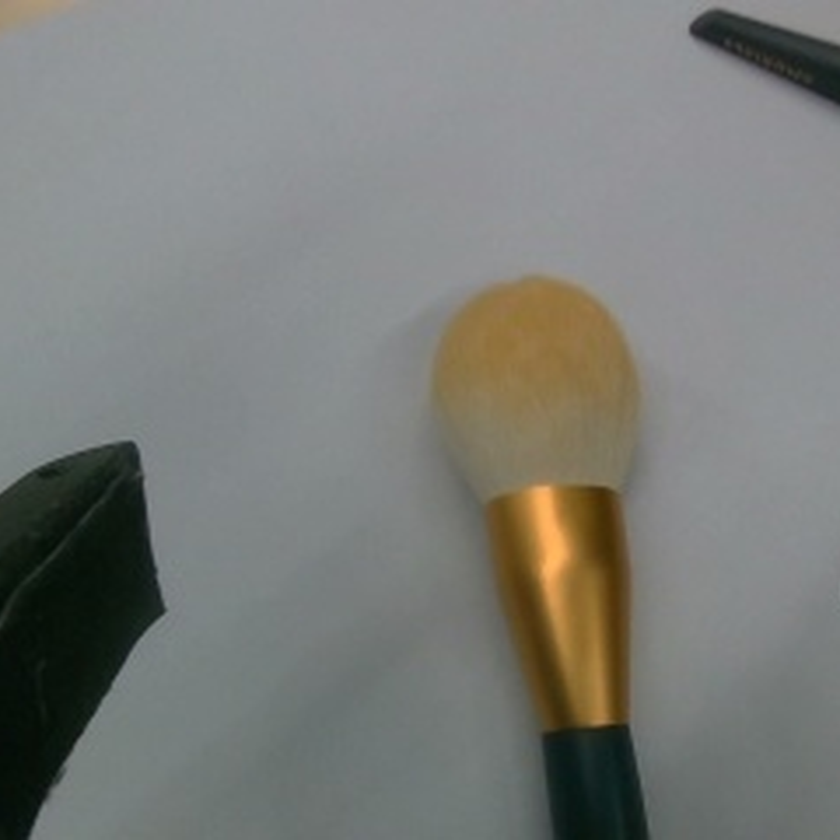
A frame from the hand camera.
(1) Would tapping the gold ferrule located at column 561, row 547 from the right move it closer to the middle of the image?
Solution: Yes
(2) Does a leftward nudge carry the gold ferrule toward the centre or away from the centre of the image?
Solution: Toward the centre
